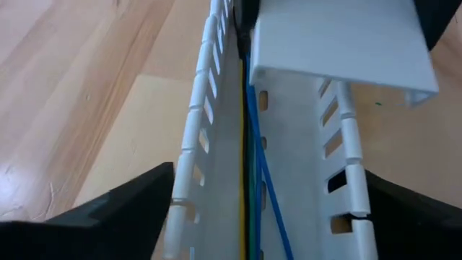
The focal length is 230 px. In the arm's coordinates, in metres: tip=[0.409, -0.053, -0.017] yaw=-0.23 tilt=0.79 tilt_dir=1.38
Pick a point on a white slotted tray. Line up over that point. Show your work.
White slotted tray: pixel (203, 235)
Where the gripper would land: (254, 173)
Error right in the image: about -0.022 m
Error up in the image: about -0.027 m
Image right, in the arm's axes = (cos(yaw), sin(yaw)) = (cos(-0.23), sin(-0.23)) = (0.974, -0.228)
Image up, in the arm's axes = (-sin(yaw), cos(yaw)) = (0.228, 0.974)
Move = error right * image right + error up * image up = -0.022 * (0.974, -0.228) + (-0.027) * (0.228, 0.974) = (-0.028, -0.021) m
New position = tip + move = (0.409, -0.053) + (-0.028, -0.021) = (0.381, -0.074) m
Length of the move = sqrt((-0.028)^2 + (-0.021)^2) = 0.035 m
Lined up already (within 0.02 m)? 0.035 >= 0.02, so no
